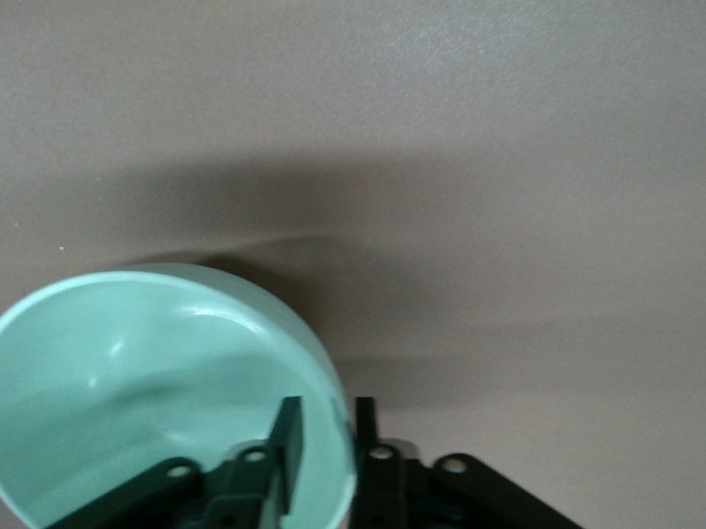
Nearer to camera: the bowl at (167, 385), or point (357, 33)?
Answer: point (357, 33)
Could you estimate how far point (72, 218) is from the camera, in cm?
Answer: ~17.7cm
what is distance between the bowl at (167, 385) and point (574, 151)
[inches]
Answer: ~7.4in
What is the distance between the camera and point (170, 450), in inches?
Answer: ~7.3in
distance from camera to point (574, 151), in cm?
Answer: ~15.9cm
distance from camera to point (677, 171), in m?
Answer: ~0.160m
